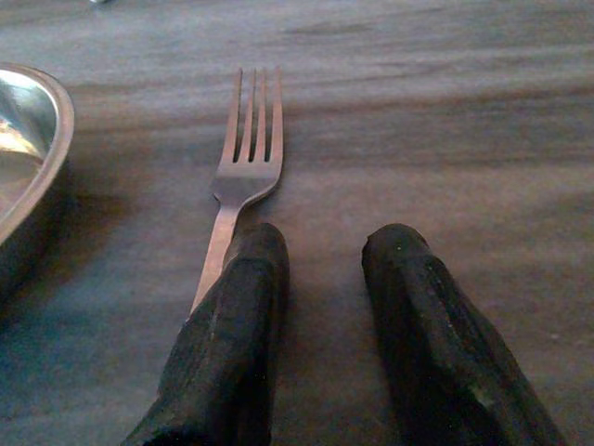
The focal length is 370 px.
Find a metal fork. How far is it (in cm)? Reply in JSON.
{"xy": [248, 172], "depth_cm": 12.6}
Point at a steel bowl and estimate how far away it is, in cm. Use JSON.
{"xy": [35, 104], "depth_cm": 13.0}
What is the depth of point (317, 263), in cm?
10.7
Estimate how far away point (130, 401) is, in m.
0.085
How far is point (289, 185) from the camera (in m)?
0.129
